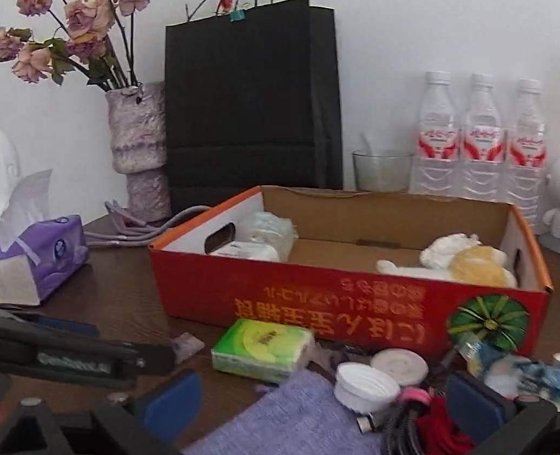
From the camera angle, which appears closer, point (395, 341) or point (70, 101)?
point (395, 341)

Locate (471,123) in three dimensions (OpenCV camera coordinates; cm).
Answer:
(24.7, -14.4, 47.8)

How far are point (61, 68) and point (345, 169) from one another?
1.713ft

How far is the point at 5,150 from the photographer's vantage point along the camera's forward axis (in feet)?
1.574

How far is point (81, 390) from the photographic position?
10.69 inches

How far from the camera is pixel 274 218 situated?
44.4 cm

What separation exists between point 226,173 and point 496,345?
1.445 ft

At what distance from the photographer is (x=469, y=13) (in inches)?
18.42

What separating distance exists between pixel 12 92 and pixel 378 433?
46.99 inches

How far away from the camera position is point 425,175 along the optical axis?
0.518m

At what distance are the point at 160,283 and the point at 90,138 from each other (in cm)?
61.4

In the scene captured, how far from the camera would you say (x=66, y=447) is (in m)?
0.061

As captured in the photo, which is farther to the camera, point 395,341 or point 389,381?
point 395,341

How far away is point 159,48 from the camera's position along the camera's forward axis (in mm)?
692

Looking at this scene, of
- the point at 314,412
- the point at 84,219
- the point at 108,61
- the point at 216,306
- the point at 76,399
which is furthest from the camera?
the point at 84,219

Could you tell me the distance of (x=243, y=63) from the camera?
0.523m

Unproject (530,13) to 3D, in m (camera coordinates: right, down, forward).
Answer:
(0.335, -0.317, 0.428)

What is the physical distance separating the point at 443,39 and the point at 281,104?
0.250 meters

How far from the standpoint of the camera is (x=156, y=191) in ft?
2.207

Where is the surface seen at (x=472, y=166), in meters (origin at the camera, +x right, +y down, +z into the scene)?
(0.251, -0.087, 0.489)

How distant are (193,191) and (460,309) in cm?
46.2

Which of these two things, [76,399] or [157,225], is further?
[157,225]

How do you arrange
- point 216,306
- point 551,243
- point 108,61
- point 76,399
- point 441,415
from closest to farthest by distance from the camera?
1. point 441,415
2. point 76,399
3. point 216,306
4. point 551,243
5. point 108,61
